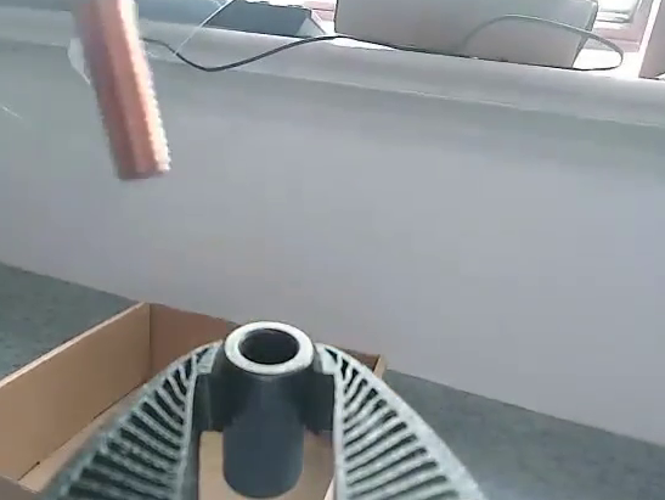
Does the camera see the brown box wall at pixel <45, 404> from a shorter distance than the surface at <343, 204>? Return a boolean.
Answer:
true
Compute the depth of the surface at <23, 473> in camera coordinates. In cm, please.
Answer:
It's roughly 31.7 centimeters from the lens.
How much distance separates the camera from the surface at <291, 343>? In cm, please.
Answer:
Approximately 12.0 centimeters.
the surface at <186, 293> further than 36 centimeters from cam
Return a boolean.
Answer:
true
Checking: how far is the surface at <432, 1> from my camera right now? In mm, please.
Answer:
Approximately 355 millimeters.
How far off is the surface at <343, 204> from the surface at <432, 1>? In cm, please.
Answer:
About 17.0 centimeters apart.
